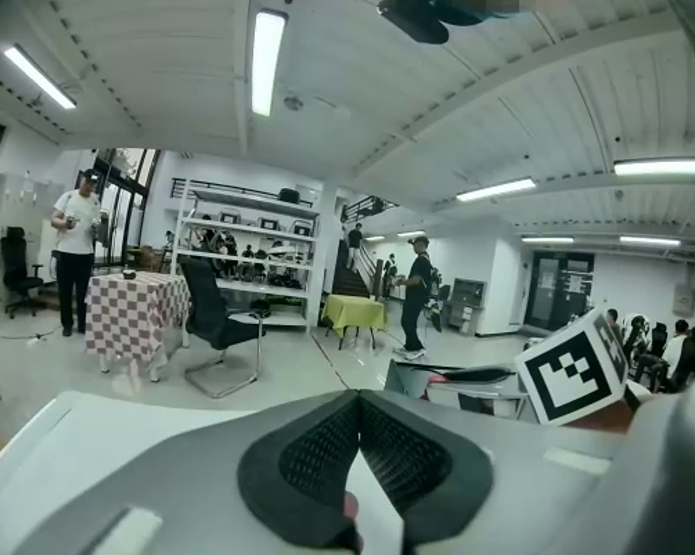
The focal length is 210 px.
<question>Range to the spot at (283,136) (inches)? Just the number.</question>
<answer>108.4</answer>
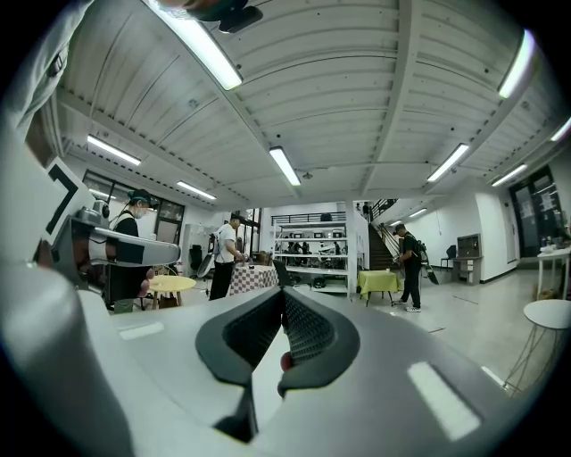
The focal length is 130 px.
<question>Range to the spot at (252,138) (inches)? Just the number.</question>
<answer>67.3</answer>
